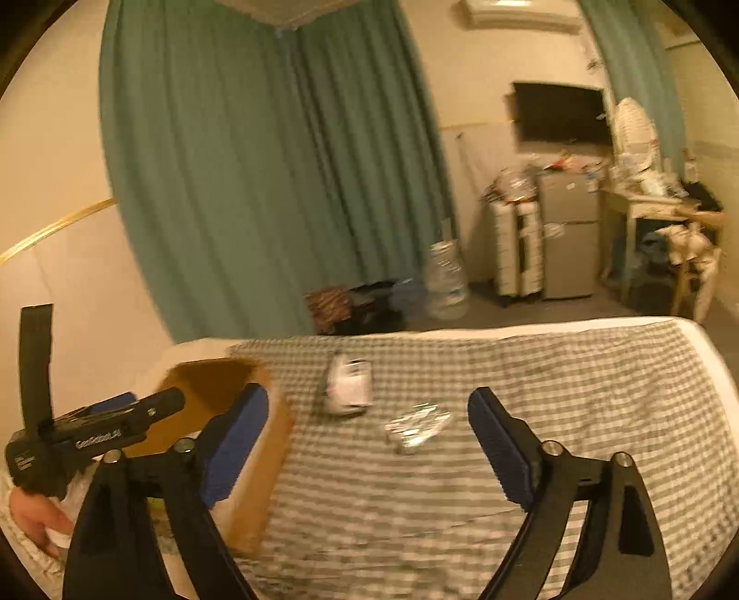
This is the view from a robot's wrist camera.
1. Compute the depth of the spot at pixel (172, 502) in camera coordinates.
Depth: 5.1 centimeters.
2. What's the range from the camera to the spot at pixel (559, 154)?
Around 135.8 centimeters.
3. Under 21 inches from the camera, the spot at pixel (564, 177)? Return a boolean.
False
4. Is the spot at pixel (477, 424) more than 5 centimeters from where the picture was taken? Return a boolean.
True
